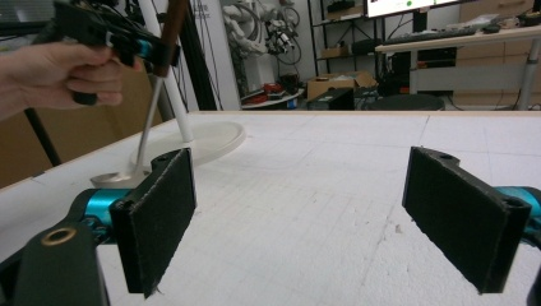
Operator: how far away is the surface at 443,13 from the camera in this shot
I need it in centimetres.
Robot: 234.9cm.
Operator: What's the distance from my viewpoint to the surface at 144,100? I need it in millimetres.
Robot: Maybe 1956mm.
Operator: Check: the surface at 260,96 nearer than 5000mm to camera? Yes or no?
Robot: yes
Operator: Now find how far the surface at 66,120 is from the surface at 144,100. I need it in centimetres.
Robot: Best guess: 51.4cm.
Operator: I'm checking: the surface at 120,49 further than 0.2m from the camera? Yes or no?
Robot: yes
